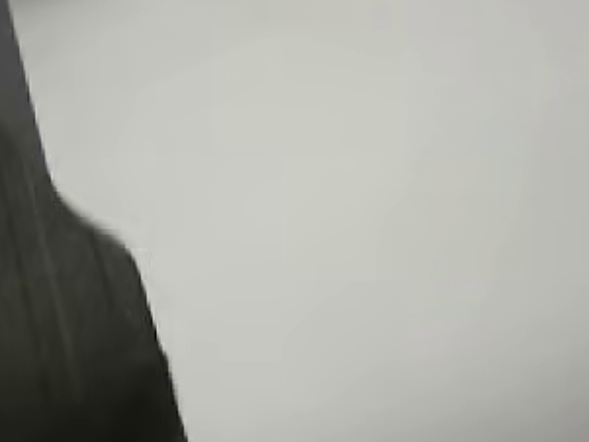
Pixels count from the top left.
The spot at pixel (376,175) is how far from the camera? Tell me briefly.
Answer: 43.6 centimetres or so.
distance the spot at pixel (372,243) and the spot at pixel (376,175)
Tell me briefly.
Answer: Estimated: 3.8 centimetres.
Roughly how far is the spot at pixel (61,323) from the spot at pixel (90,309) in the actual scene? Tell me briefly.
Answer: Approximately 4.9 centimetres.
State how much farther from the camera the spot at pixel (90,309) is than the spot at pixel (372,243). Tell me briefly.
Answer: Roughly 116.4 centimetres farther from the camera.
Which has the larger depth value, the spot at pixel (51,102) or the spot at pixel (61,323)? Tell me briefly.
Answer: The spot at pixel (61,323) sits farther back.
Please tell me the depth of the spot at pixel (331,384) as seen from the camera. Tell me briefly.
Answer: Estimated at 37.9 centimetres.
